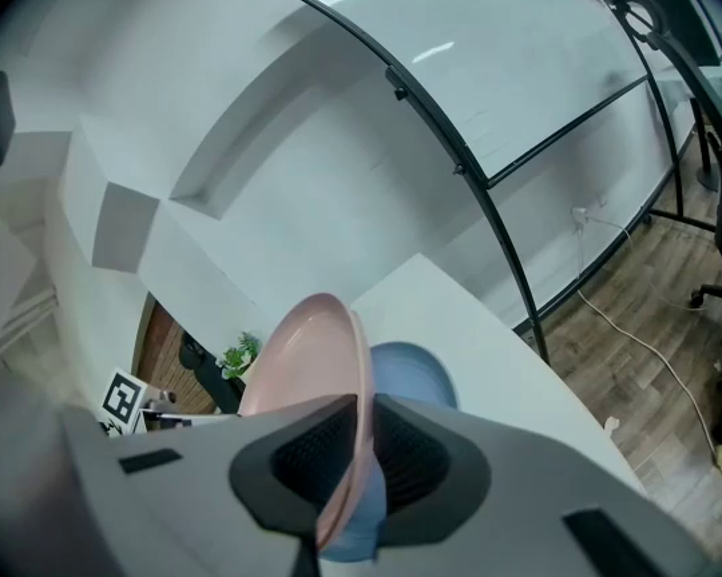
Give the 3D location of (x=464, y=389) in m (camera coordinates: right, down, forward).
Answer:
(0.104, 0.101, 0.174)

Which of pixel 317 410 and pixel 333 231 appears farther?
pixel 333 231

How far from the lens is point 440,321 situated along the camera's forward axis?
0.930ft

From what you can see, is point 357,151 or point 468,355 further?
point 357,151

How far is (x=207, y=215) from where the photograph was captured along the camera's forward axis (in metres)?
0.691

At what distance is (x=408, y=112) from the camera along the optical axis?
555 mm

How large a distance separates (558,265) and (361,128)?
1019 millimetres

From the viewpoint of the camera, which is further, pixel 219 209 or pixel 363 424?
pixel 219 209

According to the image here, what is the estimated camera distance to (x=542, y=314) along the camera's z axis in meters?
0.487

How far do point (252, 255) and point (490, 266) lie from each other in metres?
0.977

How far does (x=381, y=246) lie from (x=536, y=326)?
0.593m

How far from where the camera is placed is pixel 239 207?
707mm

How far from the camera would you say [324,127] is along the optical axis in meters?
0.592

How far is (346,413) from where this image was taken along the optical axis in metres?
0.092

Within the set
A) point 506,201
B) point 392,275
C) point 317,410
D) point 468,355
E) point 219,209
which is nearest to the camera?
point 317,410

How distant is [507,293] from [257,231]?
108.8 centimetres

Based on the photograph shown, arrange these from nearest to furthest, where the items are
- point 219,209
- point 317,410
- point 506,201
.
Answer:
point 317,410 → point 506,201 → point 219,209

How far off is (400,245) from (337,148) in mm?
407

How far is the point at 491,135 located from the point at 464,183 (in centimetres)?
32.3

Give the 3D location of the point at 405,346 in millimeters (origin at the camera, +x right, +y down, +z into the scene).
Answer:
(56, 73, 243)

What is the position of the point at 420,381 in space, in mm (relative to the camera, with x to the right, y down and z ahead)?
(62, 97, 193)

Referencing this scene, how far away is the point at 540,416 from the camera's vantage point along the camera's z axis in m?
0.105

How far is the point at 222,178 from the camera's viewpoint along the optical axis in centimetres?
66.3
